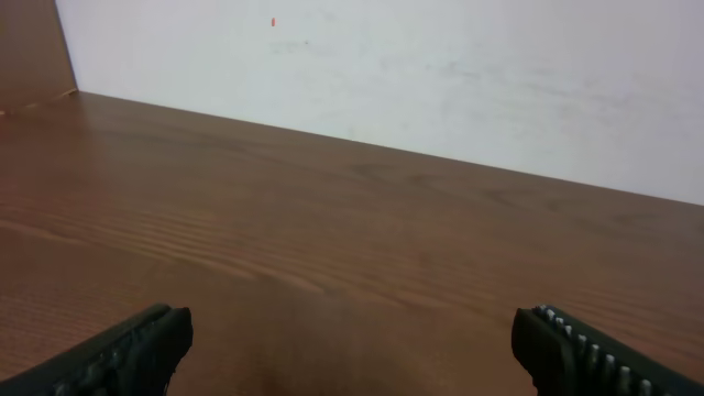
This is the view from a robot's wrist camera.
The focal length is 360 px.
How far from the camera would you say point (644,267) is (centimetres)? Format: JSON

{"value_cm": 42.7}

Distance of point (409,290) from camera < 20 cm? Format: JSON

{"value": false}

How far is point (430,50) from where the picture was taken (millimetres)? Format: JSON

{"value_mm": 533}

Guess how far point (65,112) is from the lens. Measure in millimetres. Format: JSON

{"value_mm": 555}

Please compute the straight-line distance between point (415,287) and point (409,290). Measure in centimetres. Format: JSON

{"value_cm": 0.8}

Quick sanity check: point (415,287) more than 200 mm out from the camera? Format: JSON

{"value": true}

